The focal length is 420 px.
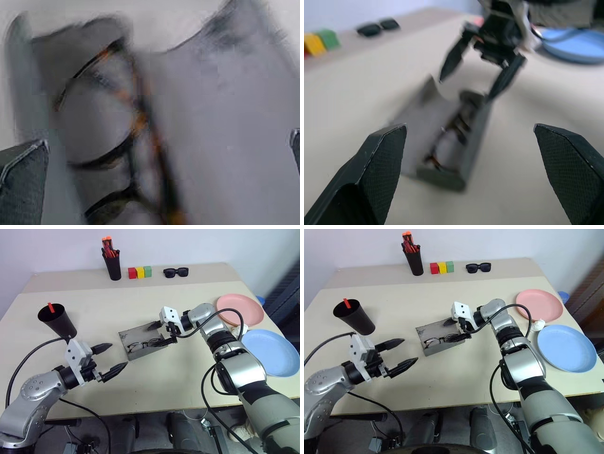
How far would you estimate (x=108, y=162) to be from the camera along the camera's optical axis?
0.179 metres

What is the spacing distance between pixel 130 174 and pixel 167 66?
63 mm

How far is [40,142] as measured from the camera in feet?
0.320

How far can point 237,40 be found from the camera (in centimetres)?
22.4

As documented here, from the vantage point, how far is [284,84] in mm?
209

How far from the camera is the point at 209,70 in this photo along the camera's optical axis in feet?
0.695

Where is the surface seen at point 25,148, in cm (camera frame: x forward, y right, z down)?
(8.8, -2.7, 0.8)

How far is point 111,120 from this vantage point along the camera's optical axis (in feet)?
0.623

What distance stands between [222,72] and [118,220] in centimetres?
9.2

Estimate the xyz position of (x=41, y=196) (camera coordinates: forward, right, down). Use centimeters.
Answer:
(9.2, -2.4, 1.9)

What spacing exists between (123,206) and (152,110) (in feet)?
0.160

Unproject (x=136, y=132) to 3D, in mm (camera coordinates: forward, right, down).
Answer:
(188, -6, 9)

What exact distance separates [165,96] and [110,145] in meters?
0.037

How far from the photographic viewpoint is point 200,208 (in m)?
0.171

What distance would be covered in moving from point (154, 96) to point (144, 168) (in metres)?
0.038

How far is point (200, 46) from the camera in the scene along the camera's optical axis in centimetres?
22.0

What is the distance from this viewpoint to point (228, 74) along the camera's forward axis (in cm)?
21.1
